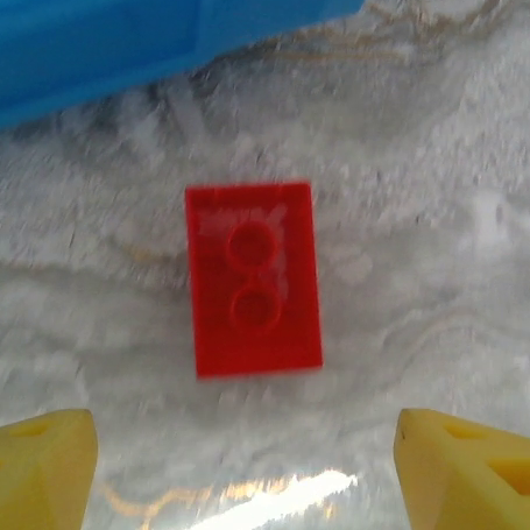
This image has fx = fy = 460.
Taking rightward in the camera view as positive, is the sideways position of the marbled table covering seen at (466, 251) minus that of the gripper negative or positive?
Positive.
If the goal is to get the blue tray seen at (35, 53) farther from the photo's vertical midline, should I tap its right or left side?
Right.
